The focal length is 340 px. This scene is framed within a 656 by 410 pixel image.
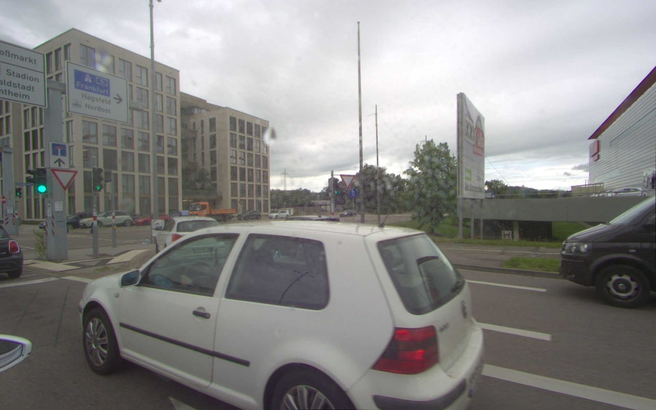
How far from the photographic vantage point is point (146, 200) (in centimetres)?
4784

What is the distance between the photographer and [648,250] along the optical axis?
521 centimetres

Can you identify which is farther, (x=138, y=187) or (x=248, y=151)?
(x=248, y=151)

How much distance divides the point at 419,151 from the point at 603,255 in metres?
27.0

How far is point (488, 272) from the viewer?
873 cm

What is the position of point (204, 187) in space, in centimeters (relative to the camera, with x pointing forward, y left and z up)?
(7217, 2678, 491)

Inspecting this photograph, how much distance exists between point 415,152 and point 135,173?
4623 centimetres

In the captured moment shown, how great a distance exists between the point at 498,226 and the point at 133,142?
55.0 metres

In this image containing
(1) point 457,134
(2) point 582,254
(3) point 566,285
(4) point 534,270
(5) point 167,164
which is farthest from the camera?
(5) point 167,164

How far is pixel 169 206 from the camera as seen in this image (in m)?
60.5

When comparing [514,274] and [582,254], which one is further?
[514,274]

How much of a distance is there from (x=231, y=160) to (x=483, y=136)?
63765 mm

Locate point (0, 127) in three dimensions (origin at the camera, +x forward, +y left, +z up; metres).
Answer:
(60.31, 59.03, 14.51)

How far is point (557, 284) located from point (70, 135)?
2409 inches

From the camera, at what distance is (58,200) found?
5155cm

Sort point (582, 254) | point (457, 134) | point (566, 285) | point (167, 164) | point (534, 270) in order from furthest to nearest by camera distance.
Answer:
point (167, 164)
point (457, 134)
point (534, 270)
point (566, 285)
point (582, 254)

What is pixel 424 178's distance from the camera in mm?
29550

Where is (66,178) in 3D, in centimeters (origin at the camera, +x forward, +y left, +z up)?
(1177, 918, 110)

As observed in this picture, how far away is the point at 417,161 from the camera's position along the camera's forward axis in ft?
107

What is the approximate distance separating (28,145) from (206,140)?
3059 centimetres

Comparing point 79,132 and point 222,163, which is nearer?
point 79,132

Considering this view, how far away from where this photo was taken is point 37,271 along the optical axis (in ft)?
30.8

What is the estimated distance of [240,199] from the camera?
76.0m
